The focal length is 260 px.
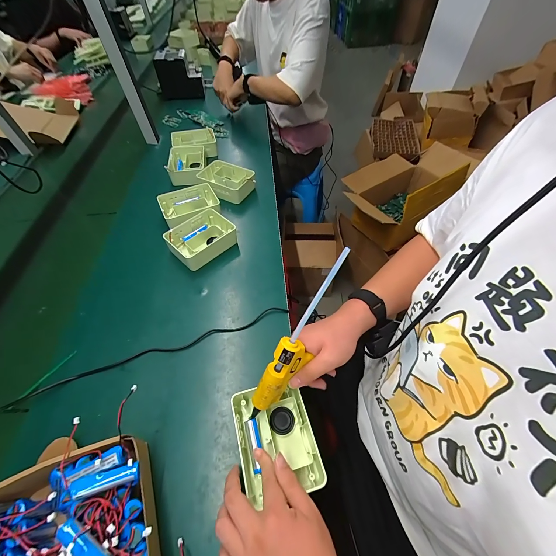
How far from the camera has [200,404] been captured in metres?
0.428

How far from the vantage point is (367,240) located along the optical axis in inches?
45.32

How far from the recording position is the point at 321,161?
4.183 ft

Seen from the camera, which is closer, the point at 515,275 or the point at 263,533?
the point at 515,275

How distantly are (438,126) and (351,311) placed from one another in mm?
1605

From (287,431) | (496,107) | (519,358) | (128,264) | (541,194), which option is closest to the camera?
(541,194)

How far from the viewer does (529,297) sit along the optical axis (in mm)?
197

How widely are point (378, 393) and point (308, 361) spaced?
11.4cm

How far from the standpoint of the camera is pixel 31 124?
1.042 meters

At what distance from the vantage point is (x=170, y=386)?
441 millimetres

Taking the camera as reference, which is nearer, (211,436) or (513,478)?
(513,478)

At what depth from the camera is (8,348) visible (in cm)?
49.1

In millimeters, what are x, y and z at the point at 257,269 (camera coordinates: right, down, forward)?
(-50, -20, 613)

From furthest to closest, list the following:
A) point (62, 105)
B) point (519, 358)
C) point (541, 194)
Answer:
point (62, 105) → point (519, 358) → point (541, 194)

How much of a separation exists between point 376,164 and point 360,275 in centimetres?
55.4

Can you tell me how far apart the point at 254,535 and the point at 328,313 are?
117.6cm

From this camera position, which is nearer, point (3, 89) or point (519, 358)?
point (519, 358)

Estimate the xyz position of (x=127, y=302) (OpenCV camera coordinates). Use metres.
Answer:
(-0.323, 0.052, 0.549)

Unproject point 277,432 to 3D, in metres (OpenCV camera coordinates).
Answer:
(-0.001, 0.238, 0.395)

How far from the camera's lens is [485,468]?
0.719 feet

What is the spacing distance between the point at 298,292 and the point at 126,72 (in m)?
1.069

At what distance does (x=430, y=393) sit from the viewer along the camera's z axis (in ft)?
0.962

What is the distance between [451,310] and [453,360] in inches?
1.97
